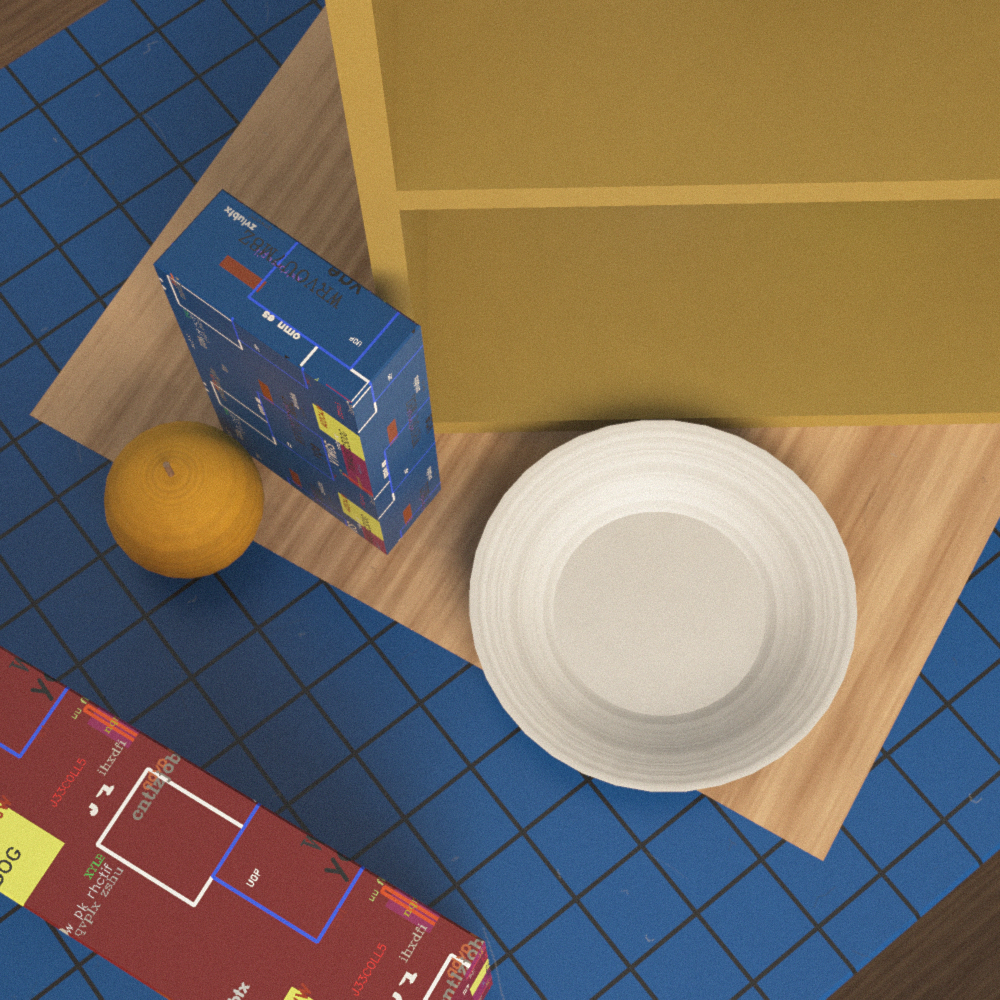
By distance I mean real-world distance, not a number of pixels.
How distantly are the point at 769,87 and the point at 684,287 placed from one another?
0.635ft

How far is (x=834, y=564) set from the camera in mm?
704

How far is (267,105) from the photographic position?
803 mm

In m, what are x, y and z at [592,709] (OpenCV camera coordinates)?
(0.037, 0.083, 0.697)

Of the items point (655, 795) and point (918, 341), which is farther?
point (918, 341)

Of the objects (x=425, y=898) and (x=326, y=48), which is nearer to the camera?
(x=425, y=898)

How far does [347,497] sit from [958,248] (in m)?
0.289

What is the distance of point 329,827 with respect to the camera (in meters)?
0.691

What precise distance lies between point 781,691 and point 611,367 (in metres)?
0.154

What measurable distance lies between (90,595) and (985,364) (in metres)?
0.386

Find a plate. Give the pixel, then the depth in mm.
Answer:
(663, 606), 715 mm

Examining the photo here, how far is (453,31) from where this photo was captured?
0.575 metres

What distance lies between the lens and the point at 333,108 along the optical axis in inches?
31.58

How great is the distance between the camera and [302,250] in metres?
0.598

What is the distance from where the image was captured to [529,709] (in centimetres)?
68.6

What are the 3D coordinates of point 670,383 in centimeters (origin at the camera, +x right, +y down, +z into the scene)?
(7.2, -4.9, 74.0)

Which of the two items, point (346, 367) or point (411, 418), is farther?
point (411, 418)

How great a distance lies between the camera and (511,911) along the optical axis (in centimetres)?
67.9
